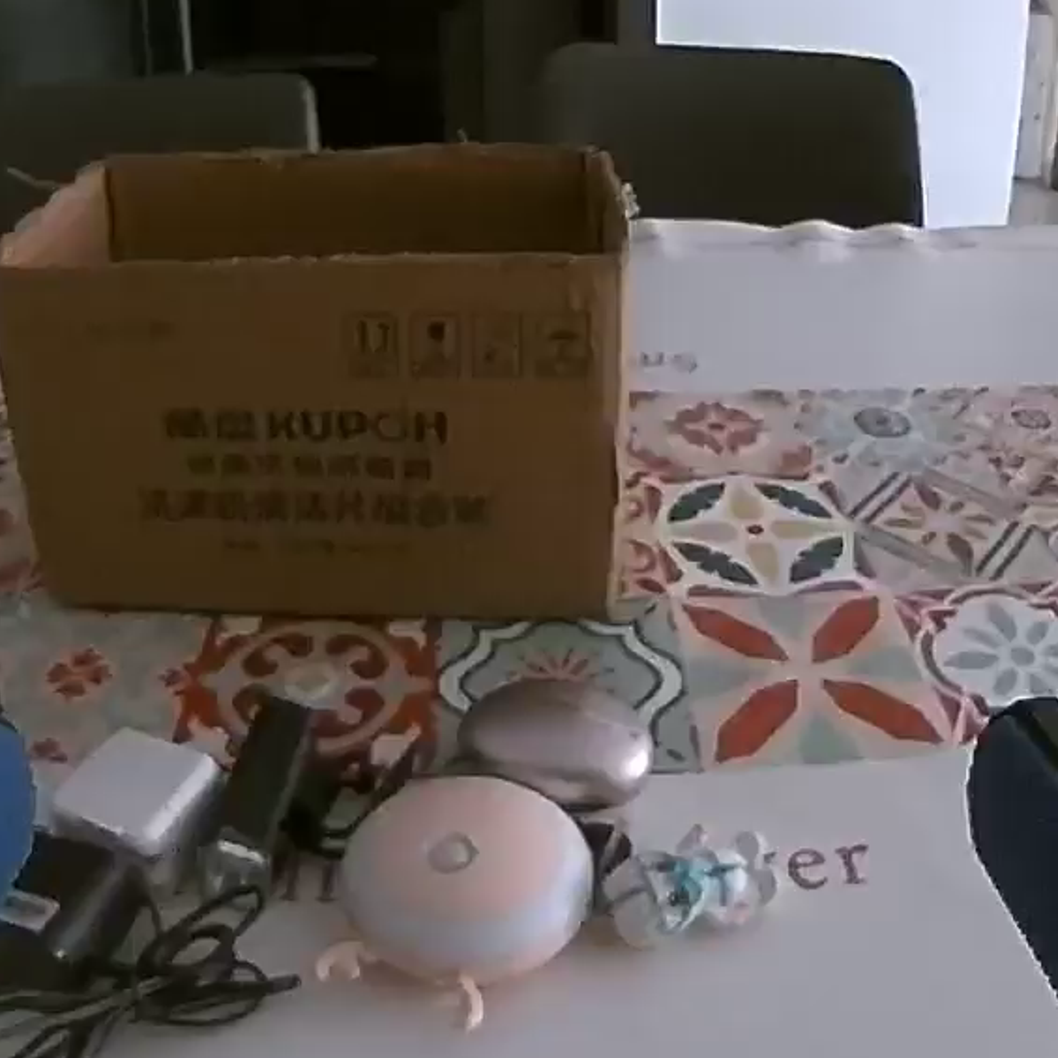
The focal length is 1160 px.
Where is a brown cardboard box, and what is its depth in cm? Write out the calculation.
Position in the image: (287, 382)
Edge pixels: (2, 382), (622, 382)
Size in pixels = 622 - 2 = 620 px
Physical size ≈ 22.6 cm
Depth = focal length * physical size / size in pixels = 1160 * 22.6 / 620 = 42.3 cm
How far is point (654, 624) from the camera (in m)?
0.44
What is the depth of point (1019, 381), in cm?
63.1
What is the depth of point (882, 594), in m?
0.45
